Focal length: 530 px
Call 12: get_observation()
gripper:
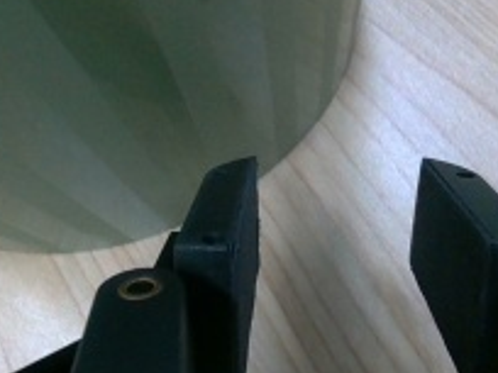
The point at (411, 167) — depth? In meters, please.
Approximately 0.135 m.
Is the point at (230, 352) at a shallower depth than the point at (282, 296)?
Yes
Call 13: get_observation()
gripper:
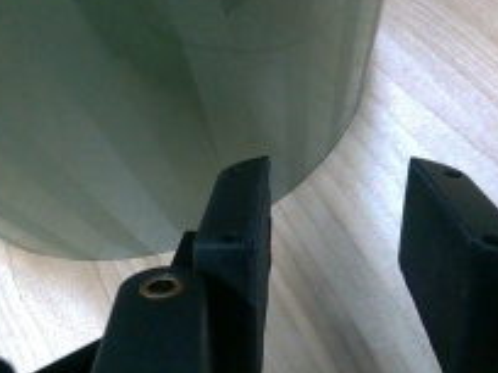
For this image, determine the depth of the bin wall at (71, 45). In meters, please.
Looks like 0.082 m.
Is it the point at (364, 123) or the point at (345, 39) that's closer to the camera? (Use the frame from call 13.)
That's the point at (345, 39).
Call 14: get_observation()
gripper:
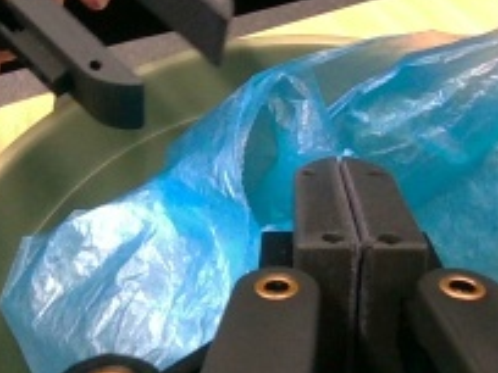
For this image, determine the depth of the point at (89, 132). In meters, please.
0.221 m from the camera.
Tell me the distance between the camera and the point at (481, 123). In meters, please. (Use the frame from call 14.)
0.126 m, roughly.
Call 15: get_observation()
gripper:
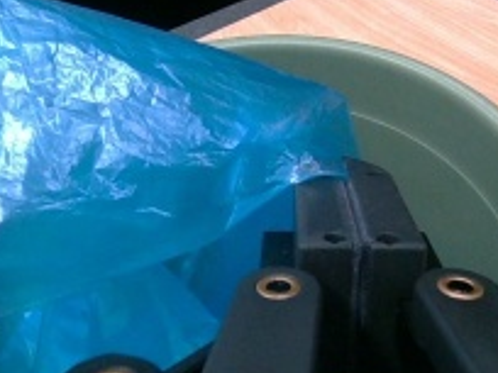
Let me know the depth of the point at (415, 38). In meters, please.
It's about 0.533 m away.
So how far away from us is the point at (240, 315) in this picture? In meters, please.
0.066 m, roughly.
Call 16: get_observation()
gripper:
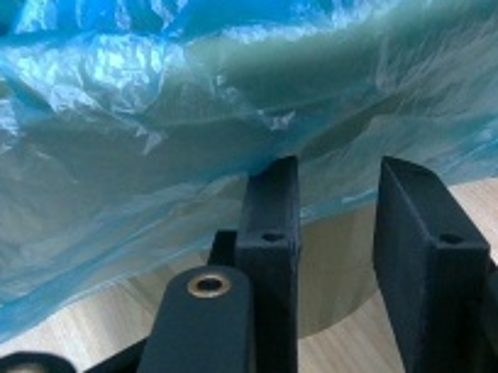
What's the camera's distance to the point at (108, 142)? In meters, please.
I'd estimate 0.081 m.
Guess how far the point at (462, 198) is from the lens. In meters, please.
Maybe 0.281 m.
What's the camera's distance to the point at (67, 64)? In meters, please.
Somewhere near 0.074 m.
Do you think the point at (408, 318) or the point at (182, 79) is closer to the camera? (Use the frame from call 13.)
I'd say the point at (182, 79).
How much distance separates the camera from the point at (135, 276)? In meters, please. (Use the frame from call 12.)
Roughly 0.072 m.
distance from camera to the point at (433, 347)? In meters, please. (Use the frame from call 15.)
The point at (433, 347) sits about 0.065 m away.
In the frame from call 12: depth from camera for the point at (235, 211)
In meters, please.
It's 0.081 m away.
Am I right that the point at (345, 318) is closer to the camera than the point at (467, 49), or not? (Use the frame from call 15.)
Yes
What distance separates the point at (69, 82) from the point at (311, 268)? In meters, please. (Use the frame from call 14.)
That's roughly 0.091 m.
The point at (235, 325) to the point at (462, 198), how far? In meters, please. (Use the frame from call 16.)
Around 0.249 m, point to point.
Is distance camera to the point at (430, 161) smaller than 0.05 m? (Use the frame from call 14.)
No
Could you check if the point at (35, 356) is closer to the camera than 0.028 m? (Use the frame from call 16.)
No
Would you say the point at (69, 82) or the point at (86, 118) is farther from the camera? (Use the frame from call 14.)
The point at (86, 118) is farther.
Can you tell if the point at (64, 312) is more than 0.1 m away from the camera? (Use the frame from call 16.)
Yes
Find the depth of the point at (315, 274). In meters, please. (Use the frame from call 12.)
About 0.128 m from the camera.
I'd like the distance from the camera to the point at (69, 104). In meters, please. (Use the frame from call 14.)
That's 0.216 m.
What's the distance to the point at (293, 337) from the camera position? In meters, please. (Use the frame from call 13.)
I'd say 0.137 m.
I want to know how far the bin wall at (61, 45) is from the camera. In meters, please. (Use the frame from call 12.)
I'd say 0.079 m.
